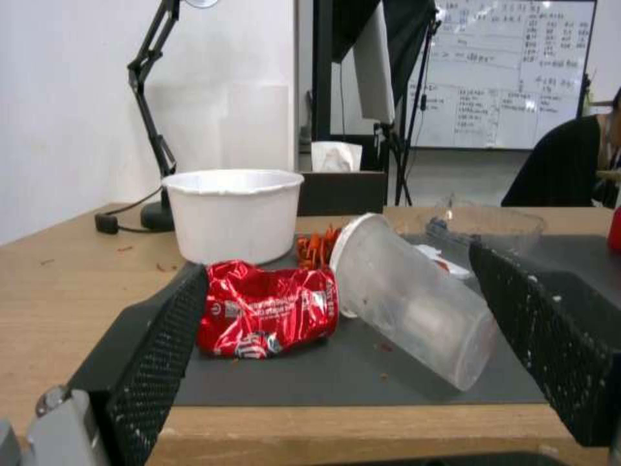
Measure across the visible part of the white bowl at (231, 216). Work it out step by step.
Physical size ≈ 18.1 cm
Edge pixels: (173, 217), (295, 215)
Size in pixels = √((295 − 173)² + (217 − 215)²) = 122 px
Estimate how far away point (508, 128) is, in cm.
254.2
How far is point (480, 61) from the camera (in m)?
2.416
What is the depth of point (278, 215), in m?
0.467
